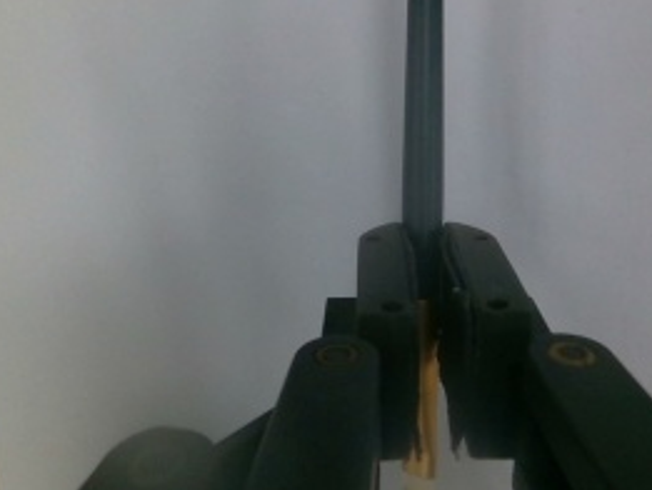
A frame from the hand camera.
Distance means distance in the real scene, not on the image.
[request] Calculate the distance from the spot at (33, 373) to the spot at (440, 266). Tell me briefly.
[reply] 0.120 m
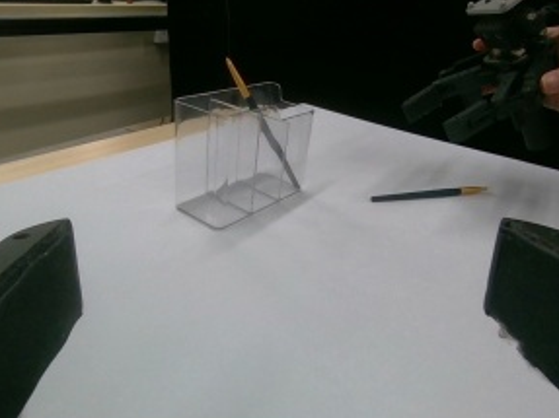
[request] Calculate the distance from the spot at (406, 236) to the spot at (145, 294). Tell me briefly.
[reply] 0.230 m
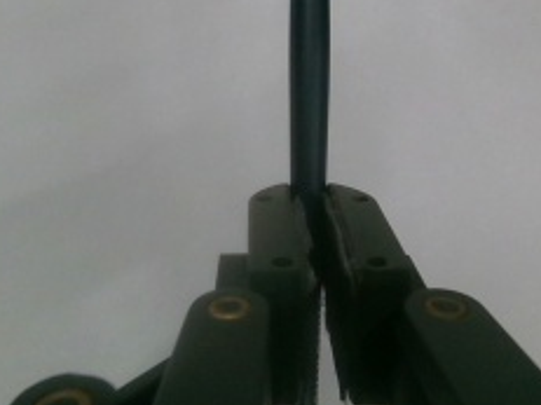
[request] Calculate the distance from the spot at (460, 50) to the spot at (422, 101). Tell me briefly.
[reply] 0.033 m
